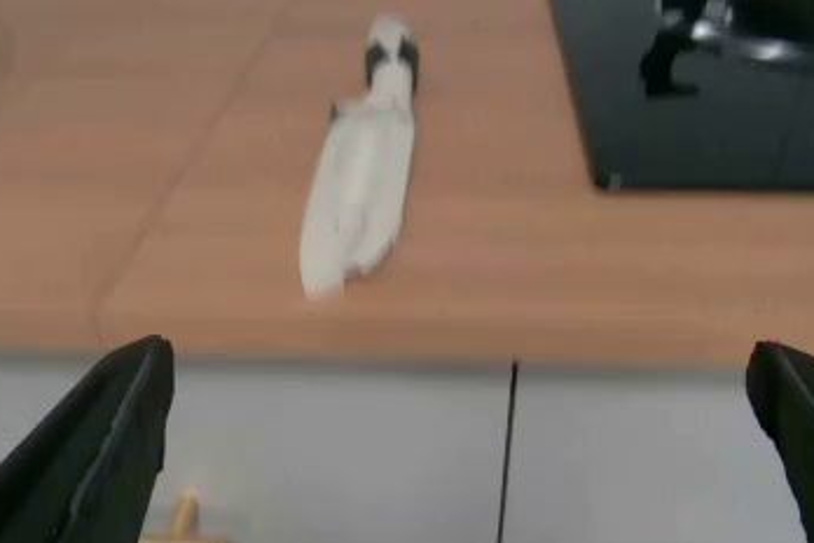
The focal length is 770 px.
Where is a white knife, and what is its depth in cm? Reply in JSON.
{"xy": [354, 209], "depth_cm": 29.3}
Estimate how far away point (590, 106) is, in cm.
37.5
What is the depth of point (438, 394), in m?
0.34
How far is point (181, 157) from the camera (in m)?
0.35
